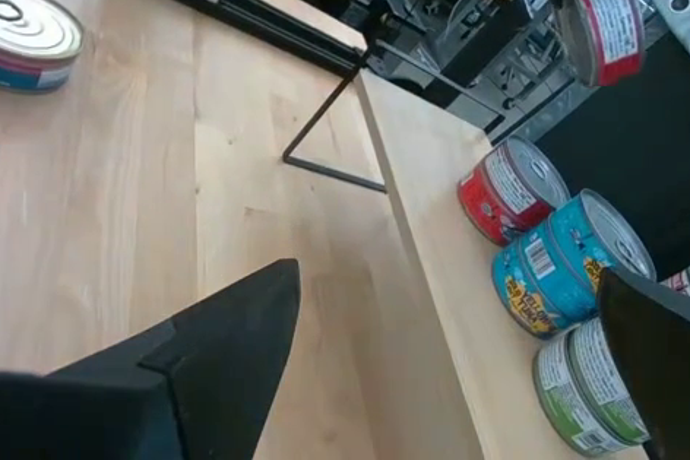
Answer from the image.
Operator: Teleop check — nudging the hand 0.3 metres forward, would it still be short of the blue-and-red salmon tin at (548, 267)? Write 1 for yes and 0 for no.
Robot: 0
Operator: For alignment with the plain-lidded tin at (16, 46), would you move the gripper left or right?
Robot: left
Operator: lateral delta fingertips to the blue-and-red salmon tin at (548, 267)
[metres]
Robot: right by 0.092 metres
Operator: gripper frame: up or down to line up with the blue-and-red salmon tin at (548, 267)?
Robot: down
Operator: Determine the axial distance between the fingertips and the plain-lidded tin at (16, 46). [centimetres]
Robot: 27.3 centimetres
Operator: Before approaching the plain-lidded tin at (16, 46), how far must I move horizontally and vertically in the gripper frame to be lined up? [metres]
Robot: left by 0.308 metres; up by 0.040 metres
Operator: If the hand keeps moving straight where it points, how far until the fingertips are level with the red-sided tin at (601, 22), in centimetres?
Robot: 22.6 centimetres
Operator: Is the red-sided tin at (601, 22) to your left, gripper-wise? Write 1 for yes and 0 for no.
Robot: 0
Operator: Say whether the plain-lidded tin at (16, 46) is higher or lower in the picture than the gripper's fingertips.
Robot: higher
